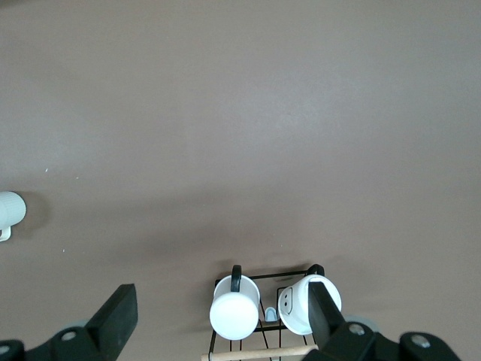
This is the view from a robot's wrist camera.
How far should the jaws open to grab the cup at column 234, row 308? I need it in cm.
Maybe 8.3 cm.
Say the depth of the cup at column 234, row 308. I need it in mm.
About 512 mm from the camera.
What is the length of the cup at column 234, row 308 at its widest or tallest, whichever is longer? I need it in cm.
11.7 cm end to end.
